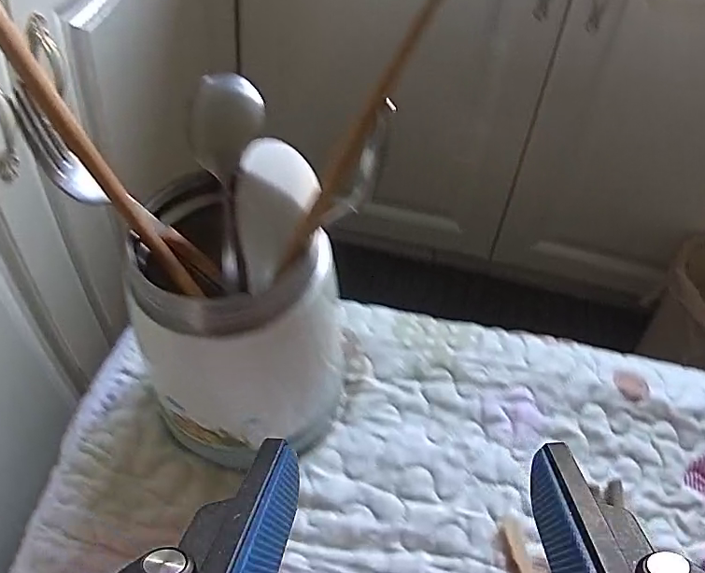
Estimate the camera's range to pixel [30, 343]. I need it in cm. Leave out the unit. 48.1
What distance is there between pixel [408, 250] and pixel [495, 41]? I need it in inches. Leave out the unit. 17.5
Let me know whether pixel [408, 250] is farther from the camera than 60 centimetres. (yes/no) yes
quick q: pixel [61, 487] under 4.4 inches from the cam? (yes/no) no
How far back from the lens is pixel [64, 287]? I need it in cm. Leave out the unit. 52.9
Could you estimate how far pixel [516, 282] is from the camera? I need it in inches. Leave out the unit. 41.7
